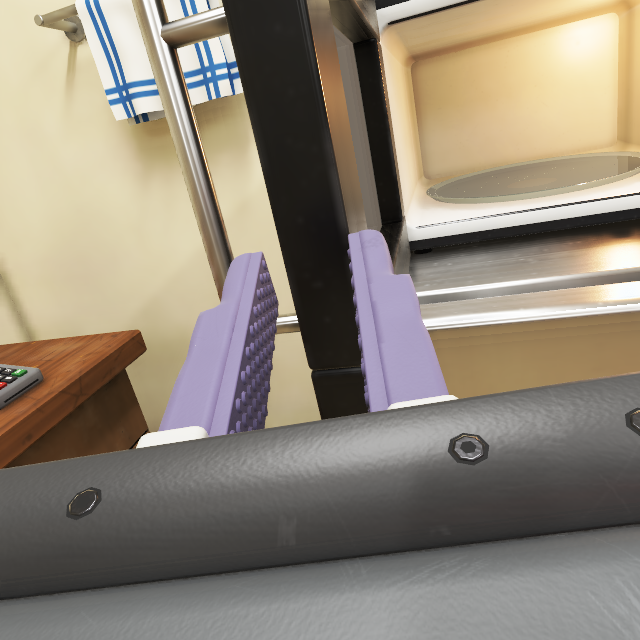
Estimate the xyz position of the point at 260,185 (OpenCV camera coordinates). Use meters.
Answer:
(-0.124, -0.279, 1.005)

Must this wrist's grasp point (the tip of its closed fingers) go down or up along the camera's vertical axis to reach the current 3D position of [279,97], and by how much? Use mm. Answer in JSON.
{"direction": "up", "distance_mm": 63}

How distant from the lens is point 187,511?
6.0 cm

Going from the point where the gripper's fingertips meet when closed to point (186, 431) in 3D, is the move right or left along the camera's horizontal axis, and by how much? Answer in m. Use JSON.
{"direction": "left", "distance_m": 0.021}

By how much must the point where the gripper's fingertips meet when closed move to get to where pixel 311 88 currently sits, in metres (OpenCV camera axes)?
(0.000, -0.065, 0.016)

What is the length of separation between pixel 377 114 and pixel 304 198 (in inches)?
11.86

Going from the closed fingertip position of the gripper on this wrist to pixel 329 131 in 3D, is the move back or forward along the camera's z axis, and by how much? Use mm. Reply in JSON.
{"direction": "forward", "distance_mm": 22}

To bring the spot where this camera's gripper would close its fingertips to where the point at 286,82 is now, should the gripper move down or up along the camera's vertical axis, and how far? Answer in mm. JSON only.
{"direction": "up", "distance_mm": 67}

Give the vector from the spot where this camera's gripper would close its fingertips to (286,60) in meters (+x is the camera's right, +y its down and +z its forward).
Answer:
(-0.009, -0.073, 0.014)

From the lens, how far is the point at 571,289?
408 mm

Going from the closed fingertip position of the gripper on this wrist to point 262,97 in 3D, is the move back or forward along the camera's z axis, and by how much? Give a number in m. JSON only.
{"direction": "forward", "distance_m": 0.020}

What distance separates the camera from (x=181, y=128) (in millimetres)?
203

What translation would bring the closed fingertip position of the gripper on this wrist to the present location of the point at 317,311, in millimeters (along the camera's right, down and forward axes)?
(2, 12, 49)

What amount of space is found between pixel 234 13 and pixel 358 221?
0.09 m

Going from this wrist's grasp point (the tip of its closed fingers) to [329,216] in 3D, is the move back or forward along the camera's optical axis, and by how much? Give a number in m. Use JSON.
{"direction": "forward", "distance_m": 0.032}

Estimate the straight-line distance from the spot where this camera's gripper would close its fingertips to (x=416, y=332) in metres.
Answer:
0.06

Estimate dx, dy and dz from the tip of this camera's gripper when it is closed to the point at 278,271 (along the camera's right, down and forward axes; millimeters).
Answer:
(-89, -92, 921)

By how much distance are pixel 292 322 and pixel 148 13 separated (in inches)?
5.43

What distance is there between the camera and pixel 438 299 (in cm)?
46.4

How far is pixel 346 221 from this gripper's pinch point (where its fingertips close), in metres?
0.04
